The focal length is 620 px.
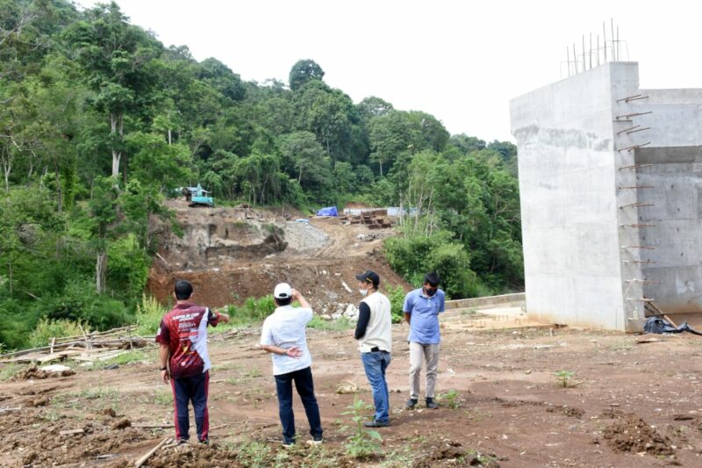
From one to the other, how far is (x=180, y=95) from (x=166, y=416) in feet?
156

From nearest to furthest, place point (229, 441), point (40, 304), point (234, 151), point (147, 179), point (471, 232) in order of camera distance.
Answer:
1. point (229, 441)
2. point (40, 304)
3. point (147, 179)
4. point (471, 232)
5. point (234, 151)

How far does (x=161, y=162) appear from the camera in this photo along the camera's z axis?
27.1m

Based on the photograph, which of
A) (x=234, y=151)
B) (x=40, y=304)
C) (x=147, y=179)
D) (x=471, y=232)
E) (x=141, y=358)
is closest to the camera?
(x=141, y=358)

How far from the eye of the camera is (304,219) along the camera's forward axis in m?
47.7

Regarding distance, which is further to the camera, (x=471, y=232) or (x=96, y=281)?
(x=471, y=232)

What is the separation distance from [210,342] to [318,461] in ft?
43.9

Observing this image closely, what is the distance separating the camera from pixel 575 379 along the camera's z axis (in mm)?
9695

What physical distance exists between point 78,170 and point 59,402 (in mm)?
24413

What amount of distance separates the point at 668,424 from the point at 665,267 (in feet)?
40.7

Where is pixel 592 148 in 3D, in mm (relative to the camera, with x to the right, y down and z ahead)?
(6304, -2219, 16188)

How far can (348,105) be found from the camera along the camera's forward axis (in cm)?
6950

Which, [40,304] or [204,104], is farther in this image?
[204,104]

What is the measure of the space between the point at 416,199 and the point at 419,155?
403 centimetres

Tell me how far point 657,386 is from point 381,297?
183 inches

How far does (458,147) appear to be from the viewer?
261 feet

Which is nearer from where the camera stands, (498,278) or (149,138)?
(149,138)

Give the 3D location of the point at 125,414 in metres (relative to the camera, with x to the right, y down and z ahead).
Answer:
(-3.07, 2.46, 8.45)

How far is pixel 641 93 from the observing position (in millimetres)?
16234

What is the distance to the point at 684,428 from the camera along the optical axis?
6.49m

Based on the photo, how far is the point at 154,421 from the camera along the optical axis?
7.87 m

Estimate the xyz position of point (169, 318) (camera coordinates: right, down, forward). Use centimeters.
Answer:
(-178, 83, 610)

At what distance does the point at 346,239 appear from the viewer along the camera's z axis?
1652 inches
